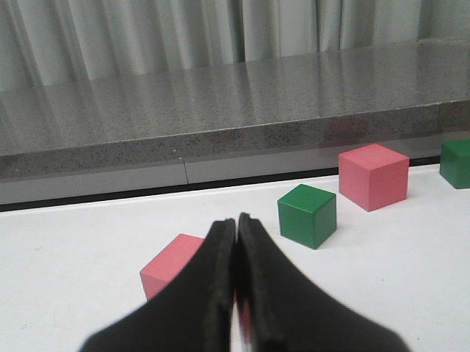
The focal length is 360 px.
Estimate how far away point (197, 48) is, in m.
1.089
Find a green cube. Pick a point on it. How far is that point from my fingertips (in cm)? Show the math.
Where the fingertips would meet: at (234, 264), depth ≈ 11.6 cm
Green cube: at (308, 214), depth ≈ 38.7 cm
Forward = object depth − fingertip depth = 38.7 − 11.6 = 27.1 cm
Right of the fingertips ≈ 7.8 cm
Down from the fingertips ≈ 2.4 cm
Total distance = √(forward² + right² + down²) = √(27.1² + 7.8² + 2.4²) = 28.3 cm
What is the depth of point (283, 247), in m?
0.412
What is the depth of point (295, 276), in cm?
7.7
